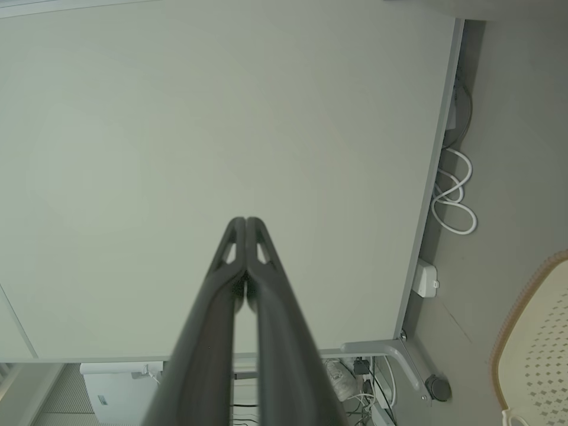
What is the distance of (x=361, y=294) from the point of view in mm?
864

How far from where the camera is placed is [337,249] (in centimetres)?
78.1

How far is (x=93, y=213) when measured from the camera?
648 millimetres

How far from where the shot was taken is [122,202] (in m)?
0.646

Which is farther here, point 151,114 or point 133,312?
point 133,312

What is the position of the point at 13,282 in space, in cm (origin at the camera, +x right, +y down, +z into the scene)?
(-75.0, 19.5, 70.3)

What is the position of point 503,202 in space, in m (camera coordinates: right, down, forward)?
(0.435, -0.021, 0.615)

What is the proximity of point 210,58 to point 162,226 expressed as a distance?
397 millimetres

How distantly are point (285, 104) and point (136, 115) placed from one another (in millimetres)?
312

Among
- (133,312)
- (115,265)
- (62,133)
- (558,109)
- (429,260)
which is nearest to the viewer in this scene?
(558,109)

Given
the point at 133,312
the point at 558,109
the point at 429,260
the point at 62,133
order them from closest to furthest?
the point at 558,109
the point at 62,133
the point at 133,312
the point at 429,260

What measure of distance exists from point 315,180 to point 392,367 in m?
0.887

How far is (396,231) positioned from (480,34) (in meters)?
0.466

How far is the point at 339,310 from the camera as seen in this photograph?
2.893 feet

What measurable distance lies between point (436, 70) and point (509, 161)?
9.10 inches

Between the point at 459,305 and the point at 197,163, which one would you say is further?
the point at 459,305

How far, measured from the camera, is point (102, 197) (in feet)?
2.081

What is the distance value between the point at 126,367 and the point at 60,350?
0.793 feet

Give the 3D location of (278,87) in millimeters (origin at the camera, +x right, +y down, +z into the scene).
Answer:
(-12, -255, 587)

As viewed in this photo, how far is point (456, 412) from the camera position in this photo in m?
0.788

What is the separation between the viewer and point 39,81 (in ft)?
1.684

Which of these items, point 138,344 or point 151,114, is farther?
point 138,344

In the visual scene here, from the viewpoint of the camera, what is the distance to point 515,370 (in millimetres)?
448
